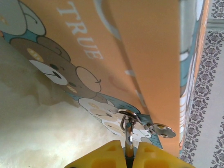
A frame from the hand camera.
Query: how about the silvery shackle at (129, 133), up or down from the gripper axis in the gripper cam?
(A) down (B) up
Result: (B)
